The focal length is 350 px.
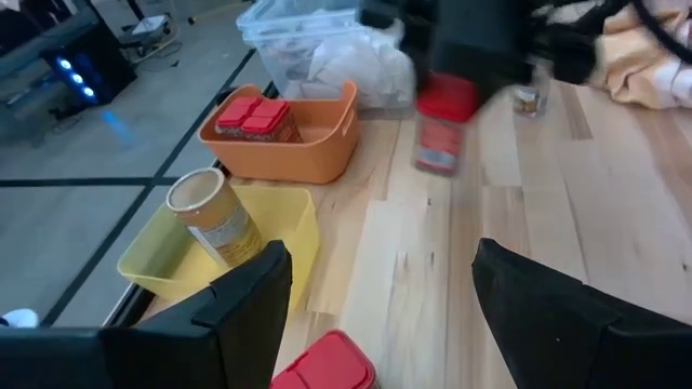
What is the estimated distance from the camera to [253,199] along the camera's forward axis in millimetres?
412

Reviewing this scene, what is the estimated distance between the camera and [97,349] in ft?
0.116

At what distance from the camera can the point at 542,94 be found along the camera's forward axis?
46.6cm

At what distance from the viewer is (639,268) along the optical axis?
314mm

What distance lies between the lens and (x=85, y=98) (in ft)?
10.212

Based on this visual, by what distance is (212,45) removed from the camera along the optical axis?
11.753 ft

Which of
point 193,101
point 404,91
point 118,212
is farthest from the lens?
point 193,101

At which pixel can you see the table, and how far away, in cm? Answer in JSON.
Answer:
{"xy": [407, 313], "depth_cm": 33.2}

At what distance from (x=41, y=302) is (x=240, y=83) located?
192.2cm

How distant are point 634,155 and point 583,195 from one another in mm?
90

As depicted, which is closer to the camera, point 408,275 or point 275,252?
point 275,252

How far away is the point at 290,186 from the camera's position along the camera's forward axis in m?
0.490

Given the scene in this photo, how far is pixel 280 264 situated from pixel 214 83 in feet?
10.456

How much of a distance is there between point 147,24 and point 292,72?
14.518ft

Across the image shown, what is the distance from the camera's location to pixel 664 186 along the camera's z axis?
0.365m

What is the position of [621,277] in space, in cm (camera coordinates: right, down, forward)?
(24.5, 7.1, 31.2)

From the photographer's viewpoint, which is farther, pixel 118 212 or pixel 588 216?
pixel 118 212

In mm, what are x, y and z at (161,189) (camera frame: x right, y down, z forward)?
(-1097, -51, 2037)
